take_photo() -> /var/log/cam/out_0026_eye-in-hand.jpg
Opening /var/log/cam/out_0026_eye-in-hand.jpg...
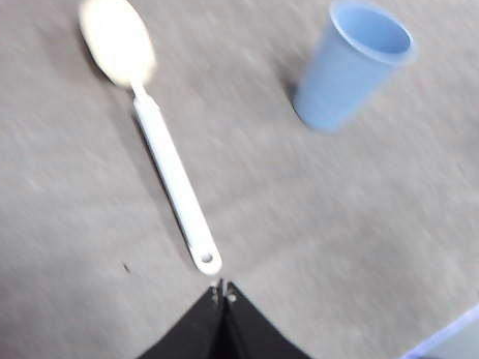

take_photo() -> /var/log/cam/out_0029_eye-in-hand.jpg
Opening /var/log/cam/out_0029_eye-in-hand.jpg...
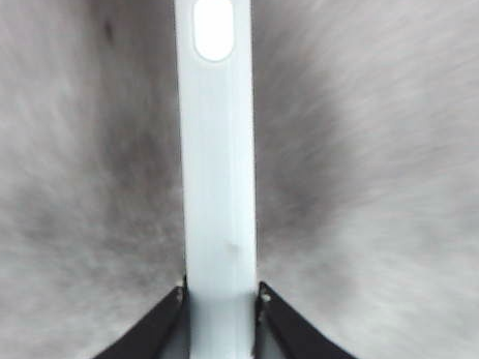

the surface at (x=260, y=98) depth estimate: 14.8cm
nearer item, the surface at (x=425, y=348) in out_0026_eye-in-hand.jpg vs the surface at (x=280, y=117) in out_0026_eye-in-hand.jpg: The surface at (x=425, y=348) in out_0026_eye-in-hand.jpg
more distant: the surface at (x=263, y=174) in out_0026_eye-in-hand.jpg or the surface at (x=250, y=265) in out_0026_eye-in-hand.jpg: The surface at (x=263, y=174) in out_0026_eye-in-hand.jpg
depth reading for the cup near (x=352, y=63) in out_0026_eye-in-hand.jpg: 44.1cm
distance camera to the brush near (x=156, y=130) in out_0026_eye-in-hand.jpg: 39.2cm
